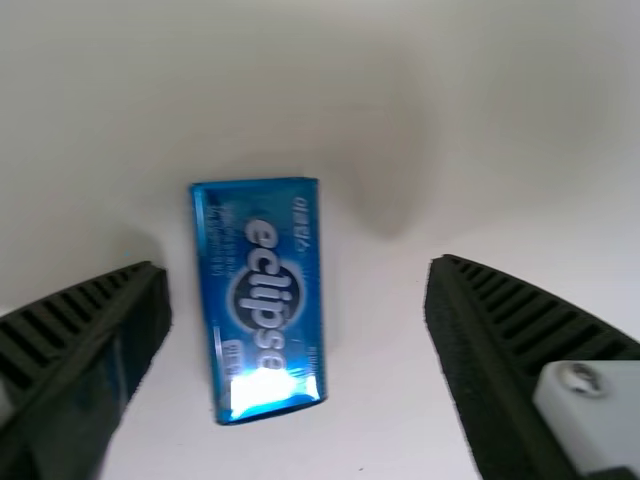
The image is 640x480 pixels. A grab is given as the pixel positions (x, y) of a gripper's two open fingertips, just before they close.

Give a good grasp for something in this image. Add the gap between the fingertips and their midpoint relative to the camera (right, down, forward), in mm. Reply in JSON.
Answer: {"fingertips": [[164, 307], [346, 284]], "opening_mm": 58, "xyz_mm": [-19, 20, 125]}

